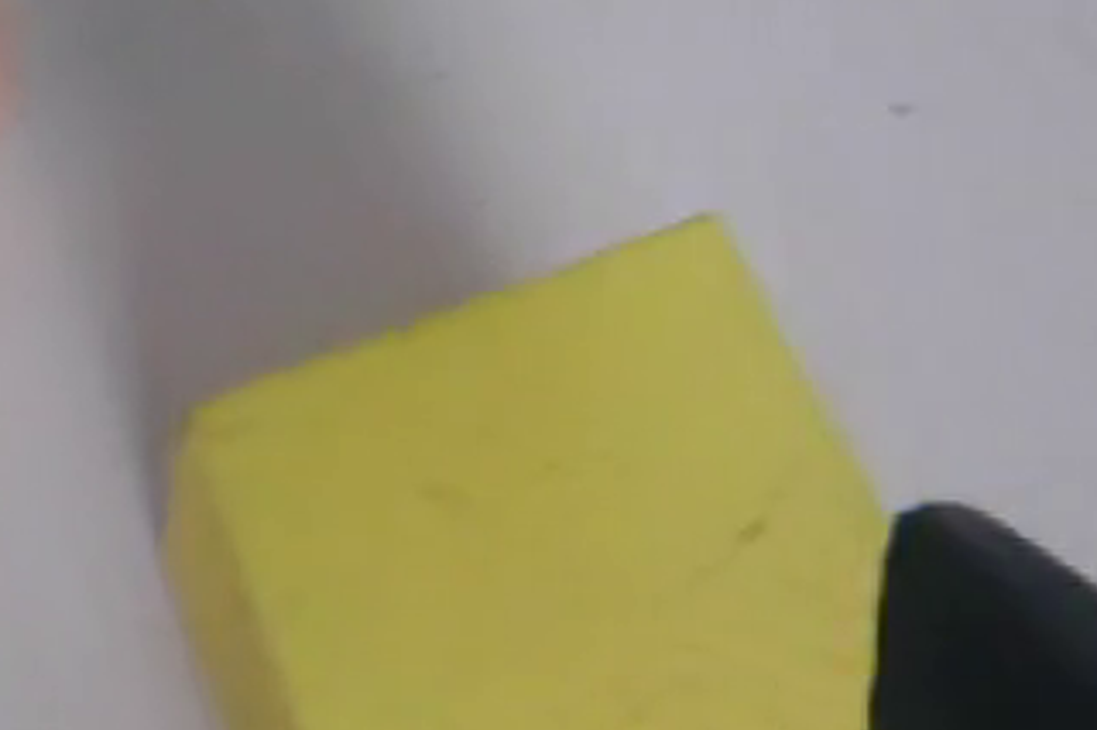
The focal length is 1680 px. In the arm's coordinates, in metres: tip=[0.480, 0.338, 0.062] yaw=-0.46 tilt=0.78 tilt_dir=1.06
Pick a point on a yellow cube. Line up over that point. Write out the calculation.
Yellow cube: pixel (526, 563)
Spot straight below the gripper: (326, 697)
Offset right in the image ≈ 0.018 m
Offset up in the image ≈ 0.011 m
Image right, in the arm's axes = (cos(yaw), sin(yaw)) = (cos(-0.46), sin(-0.46)) = (0.896, -0.444)
Image up, in the arm's axes = (-sin(yaw), cos(yaw)) = (0.444, 0.896)
Move = offset right · image right + offset up · image up = 0.018 · (0.896, -0.444) + 0.011 · (0.444, 0.896) = (0.021, 0.002) m
Goal = tip + move = (0.480, 0.338) + (0.021, 0.002) = (0.501, 0.340) m
Length of the move = √(0.021² + 0.002²) = 0.021 m
Lined up already (within 0.02 m)? 0.021 ≥ 0.02, so no
